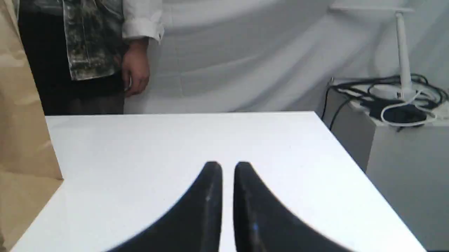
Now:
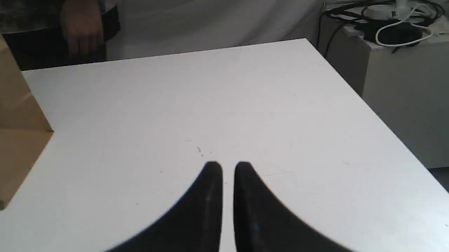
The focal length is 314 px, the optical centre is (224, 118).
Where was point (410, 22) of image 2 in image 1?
[415, 104]
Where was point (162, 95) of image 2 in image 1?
[172, 153]
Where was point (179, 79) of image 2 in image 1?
[190, 139]
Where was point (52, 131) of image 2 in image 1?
[62, 180]
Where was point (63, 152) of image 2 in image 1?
[70, 202]
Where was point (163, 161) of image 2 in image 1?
hidden
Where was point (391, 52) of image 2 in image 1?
[396, 131]
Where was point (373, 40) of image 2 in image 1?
[378, 118]
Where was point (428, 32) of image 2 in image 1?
[432, 115]
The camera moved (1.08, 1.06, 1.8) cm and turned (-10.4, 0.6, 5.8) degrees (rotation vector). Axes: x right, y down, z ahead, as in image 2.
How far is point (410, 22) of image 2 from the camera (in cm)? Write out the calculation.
In image 1: (415, 104)
Lens distortion: small
With the camera's turn undone = (415, 104) rotated by (10.4, -0.6, -5.8) degrees = (411, 26)
Disparity in y = 26 − 22 = 4 px, too small to triangulate
Depth by eye ≈ 105.3 cm
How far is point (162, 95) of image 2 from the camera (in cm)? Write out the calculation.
In image 1: (172, 153)
Lens distortion: small
With the camera's turn undone = (172, 153) rotated by (10.4, -0.6, -5.8) degrees = (170, 101)
Disparity in x = 170 − 162 = 8 px, too small to triangulate
Depth by eye ≈ 53.4 cm
